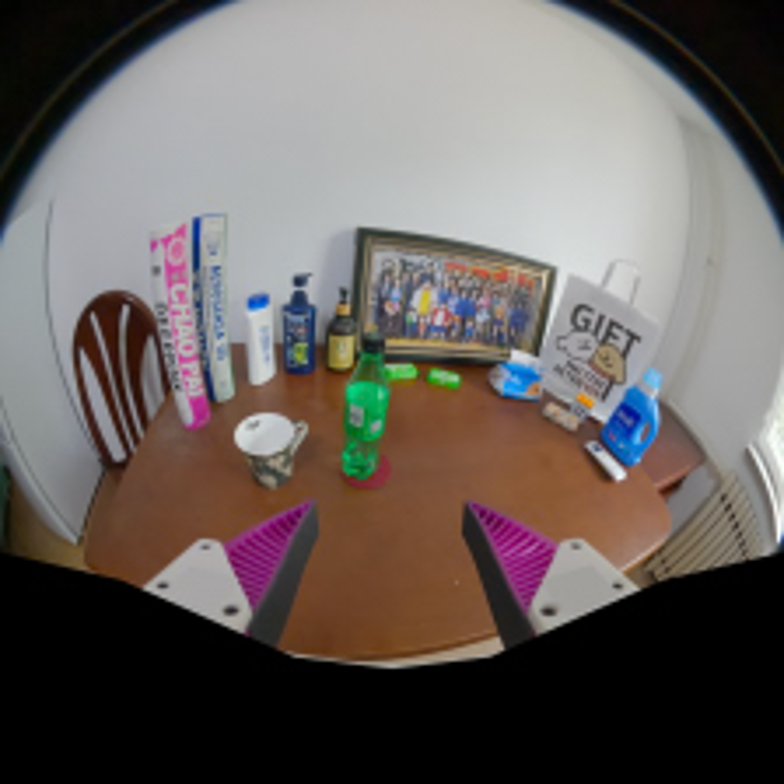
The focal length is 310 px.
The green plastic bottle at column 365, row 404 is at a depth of 401 mm.
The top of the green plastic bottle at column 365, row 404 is 241 mm above the tabletop.
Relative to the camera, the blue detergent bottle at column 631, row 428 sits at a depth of 588 mm.
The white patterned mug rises 93 mm from the tabletop.
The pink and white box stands 378 mm high.
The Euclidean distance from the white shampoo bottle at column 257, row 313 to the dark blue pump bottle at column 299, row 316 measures 98 mm.
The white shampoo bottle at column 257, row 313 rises 204 mm from the tabletop.
